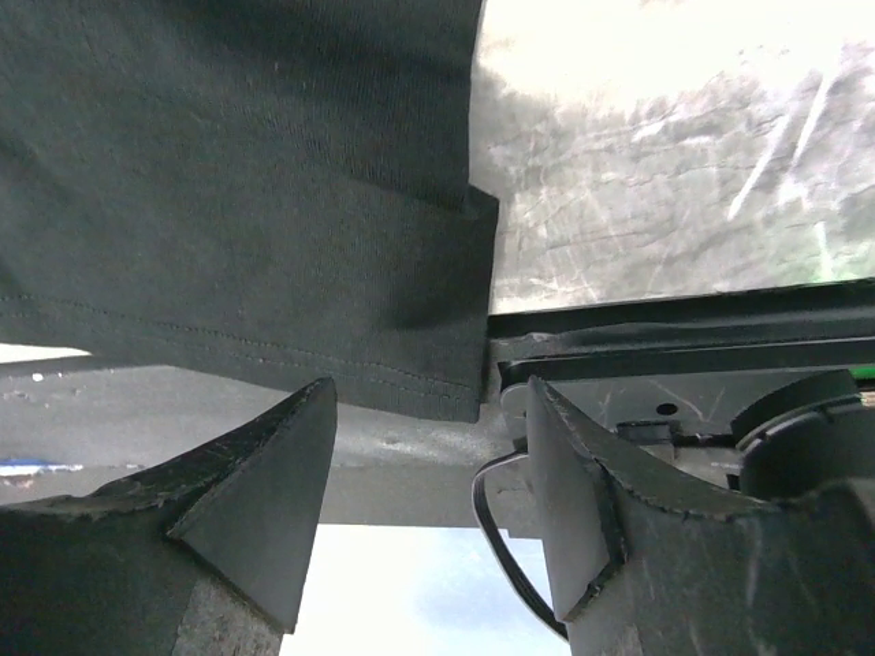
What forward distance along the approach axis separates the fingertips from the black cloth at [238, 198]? 0.038 m
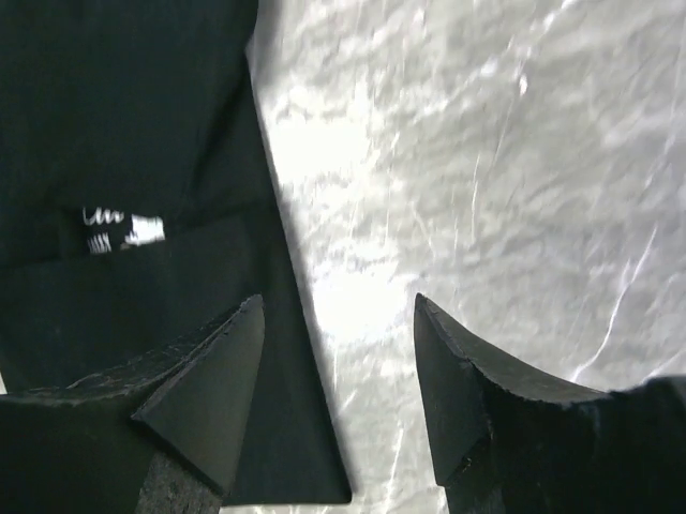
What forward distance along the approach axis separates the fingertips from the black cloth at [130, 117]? 0.161 m
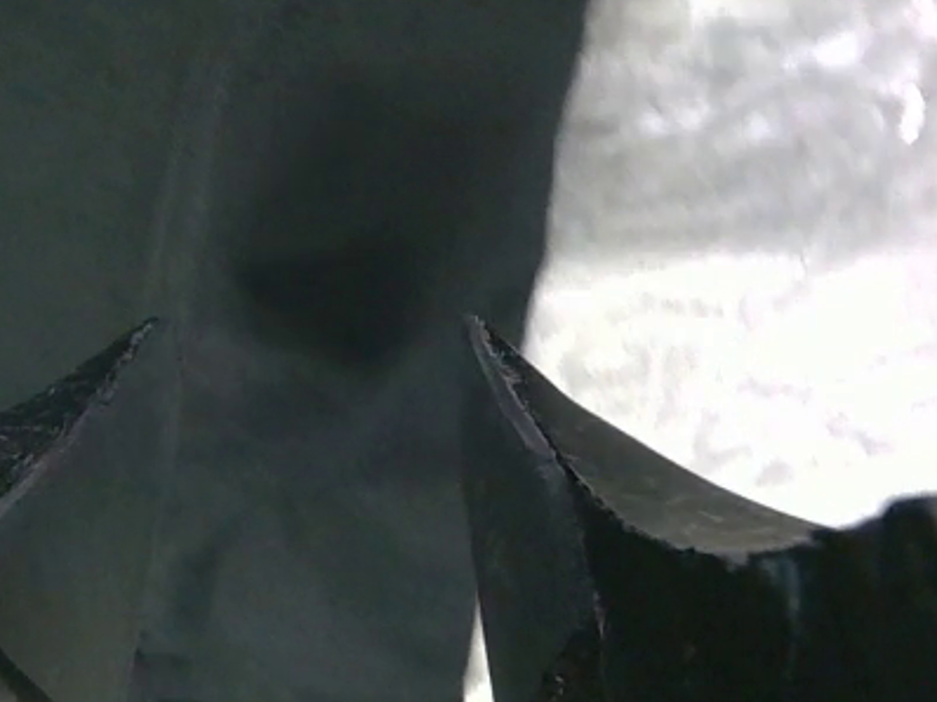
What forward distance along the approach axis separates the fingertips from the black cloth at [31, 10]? 0.062 m
